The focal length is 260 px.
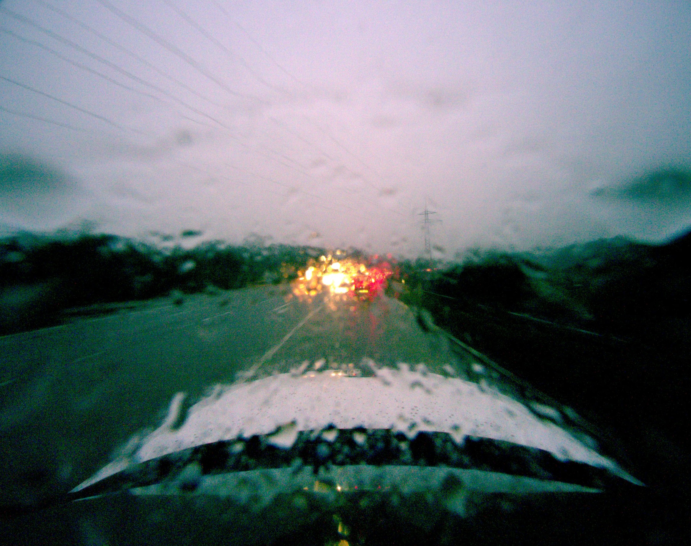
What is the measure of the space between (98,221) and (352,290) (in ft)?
102

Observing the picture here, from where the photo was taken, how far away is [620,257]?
27.8 meters

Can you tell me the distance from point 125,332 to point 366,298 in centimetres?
968

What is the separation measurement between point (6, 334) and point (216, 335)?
6.12 m

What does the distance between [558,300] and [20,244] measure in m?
40.3

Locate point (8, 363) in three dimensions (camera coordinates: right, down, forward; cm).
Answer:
(-608, 161, 460)

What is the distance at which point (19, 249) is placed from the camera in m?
26.1

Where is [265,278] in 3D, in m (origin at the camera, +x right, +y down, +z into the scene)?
(-11.19, 0.86, 34.12)

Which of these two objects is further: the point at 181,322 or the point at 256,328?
the point at 181,322

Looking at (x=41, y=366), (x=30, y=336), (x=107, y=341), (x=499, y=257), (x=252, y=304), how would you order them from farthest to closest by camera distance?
(x=499, y=257) > (x=252, y=304) > (x=30, y=336) > (x=107, y=341) > (x=41, y=366)

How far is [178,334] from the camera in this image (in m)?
6.65

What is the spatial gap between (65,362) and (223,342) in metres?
2.52

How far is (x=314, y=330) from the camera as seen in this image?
6.88 metres

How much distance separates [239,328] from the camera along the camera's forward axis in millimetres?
7147

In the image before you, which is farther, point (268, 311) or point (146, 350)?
point (268, 311)

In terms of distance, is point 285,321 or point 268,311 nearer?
point 285,321

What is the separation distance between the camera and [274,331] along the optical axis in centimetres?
674

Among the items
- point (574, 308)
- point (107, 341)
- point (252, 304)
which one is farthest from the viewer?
point (252, 304)

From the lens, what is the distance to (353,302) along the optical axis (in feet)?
44.9

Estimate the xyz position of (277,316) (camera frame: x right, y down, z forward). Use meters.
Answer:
(-2.53, 1.55, 8.97)

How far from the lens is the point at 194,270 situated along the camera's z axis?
23107mm

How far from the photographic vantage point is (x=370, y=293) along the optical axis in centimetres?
1376

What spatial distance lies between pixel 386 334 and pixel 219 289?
75.5ft
